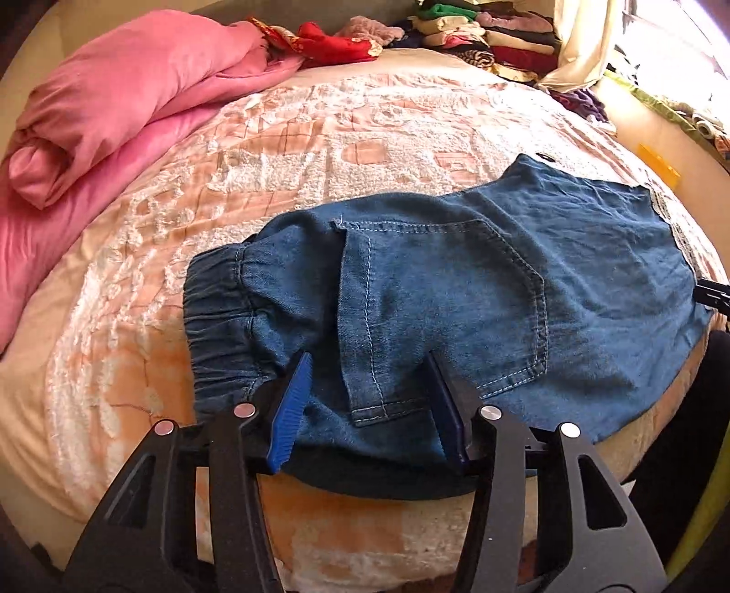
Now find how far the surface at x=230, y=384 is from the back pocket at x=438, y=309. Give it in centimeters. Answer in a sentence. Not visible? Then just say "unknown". Measured point to point, the back pocket at x=438, y=309 and the surface at x=230, y=384 are 9.6 cm apart.
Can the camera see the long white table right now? No.
